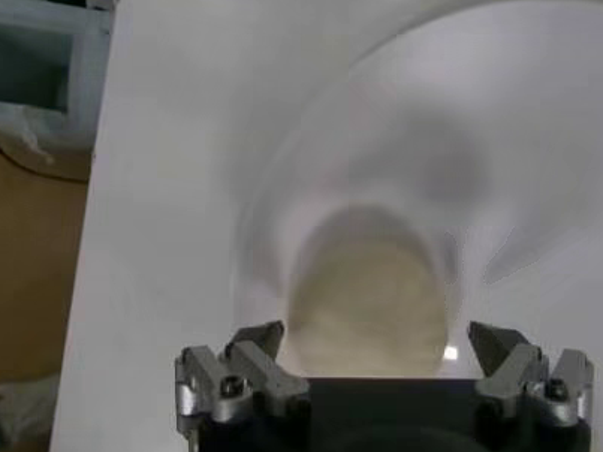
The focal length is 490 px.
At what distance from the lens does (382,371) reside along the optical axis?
269 mm

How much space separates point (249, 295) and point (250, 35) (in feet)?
0.454

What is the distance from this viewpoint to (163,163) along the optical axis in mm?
274

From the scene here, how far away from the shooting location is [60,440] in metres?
0.287

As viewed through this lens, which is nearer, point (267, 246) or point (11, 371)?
point (267, 246)

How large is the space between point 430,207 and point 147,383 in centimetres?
18.1

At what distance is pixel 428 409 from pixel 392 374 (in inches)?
4.78

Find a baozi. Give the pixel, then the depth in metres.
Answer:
(367, 300), 0.263 metres

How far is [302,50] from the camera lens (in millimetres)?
263

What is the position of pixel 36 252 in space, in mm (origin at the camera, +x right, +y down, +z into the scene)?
(-564, 55, 1116)

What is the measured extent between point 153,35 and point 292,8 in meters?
0.077

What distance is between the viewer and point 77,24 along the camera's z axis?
78.2 centimetres

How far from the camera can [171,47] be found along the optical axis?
10.71 inches

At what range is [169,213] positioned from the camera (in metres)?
0.275

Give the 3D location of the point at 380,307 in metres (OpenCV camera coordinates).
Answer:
(0.043, 0.044, 0.263)

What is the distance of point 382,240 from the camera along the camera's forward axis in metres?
0.254

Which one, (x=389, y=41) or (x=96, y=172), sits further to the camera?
(x=96, y=172)

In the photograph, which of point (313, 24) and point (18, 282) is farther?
point (18, 282)
